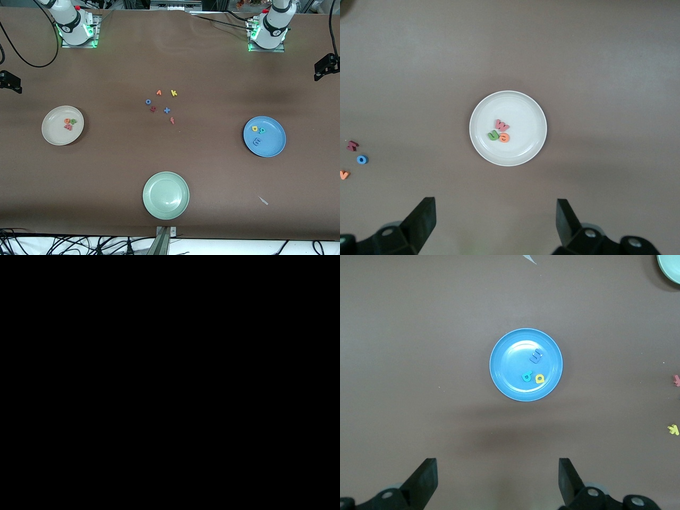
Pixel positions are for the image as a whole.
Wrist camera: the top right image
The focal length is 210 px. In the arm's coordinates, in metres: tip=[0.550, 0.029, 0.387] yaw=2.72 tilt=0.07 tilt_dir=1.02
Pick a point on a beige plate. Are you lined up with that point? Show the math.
Beige plate: at (525, 114)
Going straight down, the gripper lands at: (506, 124)
Error right in the picture ~ 0.048 m
Error up in the picture ~ 0.026 m
Picture right, in the arm's axes = (cos(yaw), sin(yaw)) = (cos(2.72), sin(2.72)) = (-0.912, 0.409)
Picture up, in the arm's axes = (-sin(yaw), cos(yaw)) = (-0.409, -0.912)
Move = error right * picture right + error up * picture up = 0.048 * (-0.912, 0.409) + 0.026 * (-0.409, -0.912) = (-0.054, -0.004) m
Target = tip + move = (0.550, 0.029) + (-0.054, -0.004) = (0.496, 0.025) m
Length of the move = sqrt((-0.054)**2 + (-0.004)**2) = 0.054 m
Lined up (within 0.02 m)? 0.054 >= 0.02, so no
